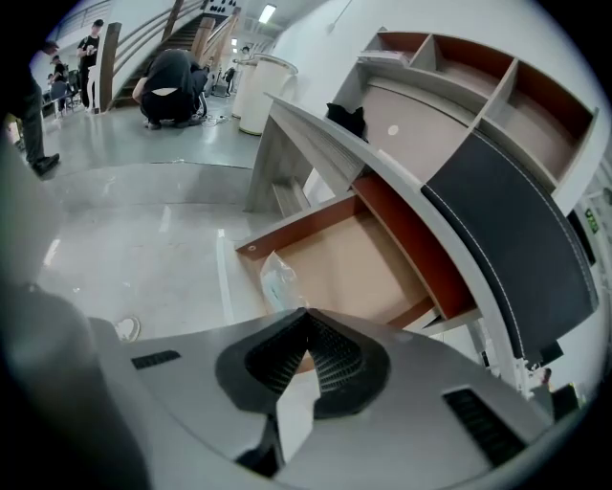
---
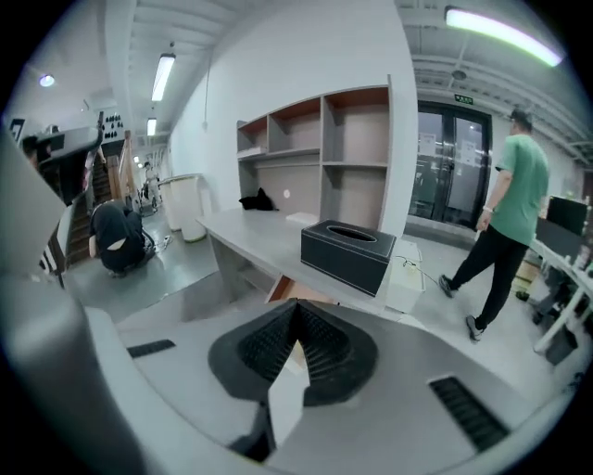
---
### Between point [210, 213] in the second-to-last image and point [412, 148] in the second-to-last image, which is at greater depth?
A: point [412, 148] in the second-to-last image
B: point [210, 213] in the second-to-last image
B

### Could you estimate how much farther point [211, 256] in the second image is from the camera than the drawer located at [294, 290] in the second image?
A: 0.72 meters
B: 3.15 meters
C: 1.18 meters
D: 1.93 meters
A

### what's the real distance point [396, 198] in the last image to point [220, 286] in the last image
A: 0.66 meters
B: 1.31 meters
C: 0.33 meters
B

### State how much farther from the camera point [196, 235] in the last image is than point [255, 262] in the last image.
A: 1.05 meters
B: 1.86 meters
A

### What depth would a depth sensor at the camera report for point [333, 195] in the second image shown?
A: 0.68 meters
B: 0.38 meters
A

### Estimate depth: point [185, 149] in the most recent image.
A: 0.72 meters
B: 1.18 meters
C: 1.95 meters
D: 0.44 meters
C

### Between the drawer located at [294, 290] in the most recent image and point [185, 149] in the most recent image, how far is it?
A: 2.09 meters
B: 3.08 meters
B

